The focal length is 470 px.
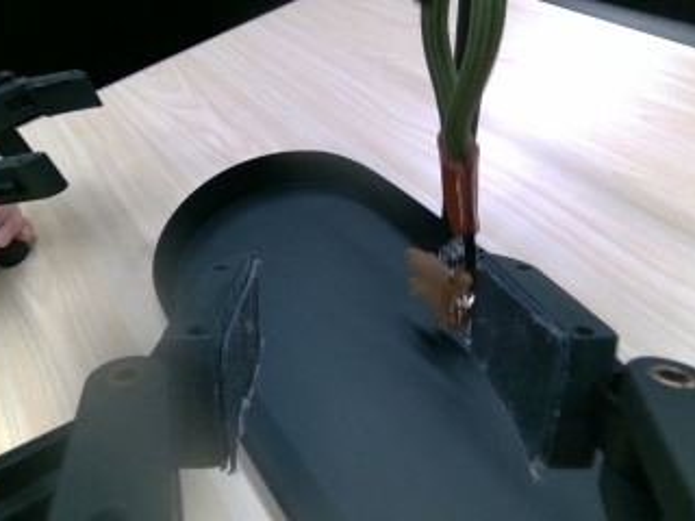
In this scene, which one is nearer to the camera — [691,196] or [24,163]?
[24,163]

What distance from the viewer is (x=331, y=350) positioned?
257mm

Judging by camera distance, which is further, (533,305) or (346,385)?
(346,385)

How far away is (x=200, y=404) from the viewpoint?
7.0 centimetres

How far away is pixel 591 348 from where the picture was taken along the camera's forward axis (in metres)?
0.070

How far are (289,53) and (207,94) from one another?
0.096m

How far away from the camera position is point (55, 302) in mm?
296

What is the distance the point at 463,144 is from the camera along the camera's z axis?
0.140 meters

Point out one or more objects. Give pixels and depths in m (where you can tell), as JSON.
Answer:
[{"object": "tray", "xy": [300, 215], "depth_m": 0.323}, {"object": "brown charm", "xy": [433, 285]}]

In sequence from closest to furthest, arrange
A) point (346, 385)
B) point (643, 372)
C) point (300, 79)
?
point (643, 372) → point (346, 385) → point (300, 79)

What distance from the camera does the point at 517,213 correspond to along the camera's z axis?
310mm

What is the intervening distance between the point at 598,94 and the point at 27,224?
0.440 metres

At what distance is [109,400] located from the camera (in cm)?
6.0

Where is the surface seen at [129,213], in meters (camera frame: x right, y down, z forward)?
(-0.162, -0.035, 0.341)

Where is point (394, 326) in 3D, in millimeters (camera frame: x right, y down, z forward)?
(25, 37, 263)

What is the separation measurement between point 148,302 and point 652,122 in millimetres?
374

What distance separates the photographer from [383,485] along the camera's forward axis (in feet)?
0.699

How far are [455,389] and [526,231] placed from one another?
0.391 feet
